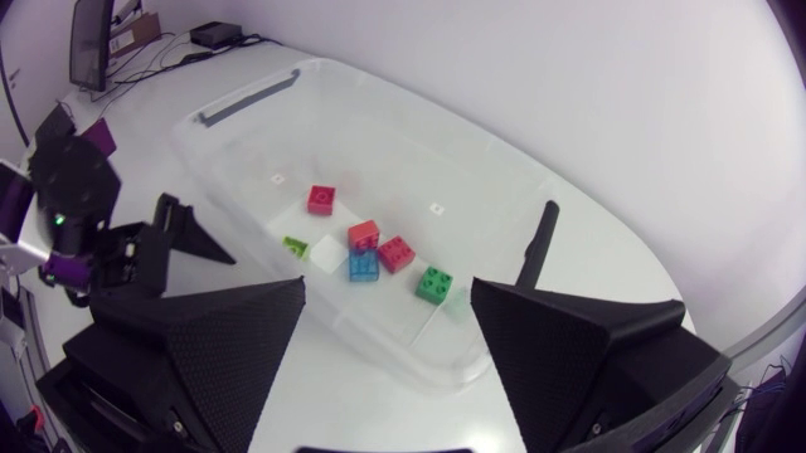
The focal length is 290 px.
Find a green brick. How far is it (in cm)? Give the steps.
Position in the image: (435, 282)
Edges: (427, 300), (441, 271)
Size in pixels = √((441 − 427)² + (300 − 271)²) = 32 px
True size ≈ 3.6 cm
Distance from the camera = focal length × true size ÷ size in pixels = 290 × 3.6 ÷ 32 = 32.6 cm
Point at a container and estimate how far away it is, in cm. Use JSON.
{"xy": [323, 126], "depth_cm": 32.0}
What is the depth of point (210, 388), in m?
0.042
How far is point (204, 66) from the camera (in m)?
0.616
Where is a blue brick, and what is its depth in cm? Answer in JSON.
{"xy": [362, 257], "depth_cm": 32.0}
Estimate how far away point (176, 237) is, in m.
0.209
